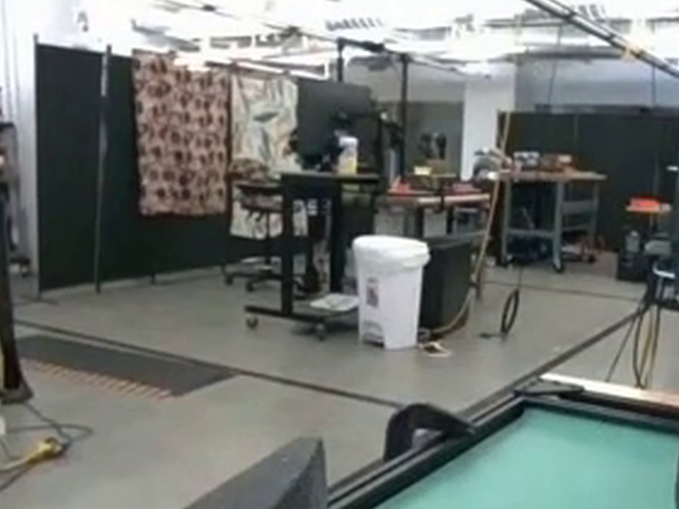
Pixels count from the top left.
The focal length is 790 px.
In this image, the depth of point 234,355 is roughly 11.3ft.
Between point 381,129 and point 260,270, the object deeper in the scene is point 260,270.
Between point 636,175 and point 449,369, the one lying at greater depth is point 636,175.
